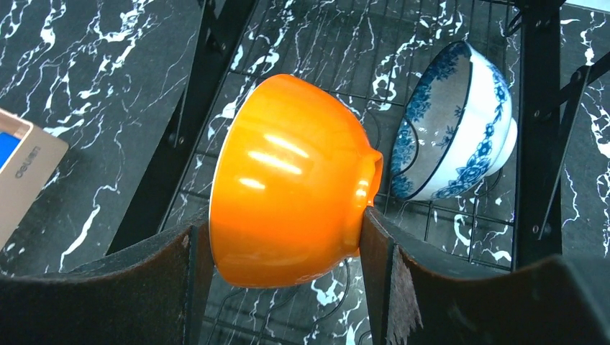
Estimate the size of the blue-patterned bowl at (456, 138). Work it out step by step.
Real size: about 9.0 cm
Edges: (434, 198), (484, 58)
Size in the image = sqrt((484 - 434)^2 + (198 - 58)^2) = 149 px
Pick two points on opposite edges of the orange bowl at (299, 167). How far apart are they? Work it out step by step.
Real size: about 9.5 cm
Edges: (261, 287), (324, 92)
Size in the image = sqrt((324 - 261)^2 + (287 - 92)^2) = 205 px
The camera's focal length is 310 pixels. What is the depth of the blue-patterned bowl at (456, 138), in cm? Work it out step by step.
Depth = focal length * real size / size in the image = 310 * 9.0 / 149 = 18.7 cm
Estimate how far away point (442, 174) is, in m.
0.186
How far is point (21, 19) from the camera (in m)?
0.369
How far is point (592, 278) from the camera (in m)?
0.033
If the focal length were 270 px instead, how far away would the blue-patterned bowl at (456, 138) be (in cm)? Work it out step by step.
Depth = focal length * real size / size in the image = 270 * 9.0 / 149 = 16.3 cm
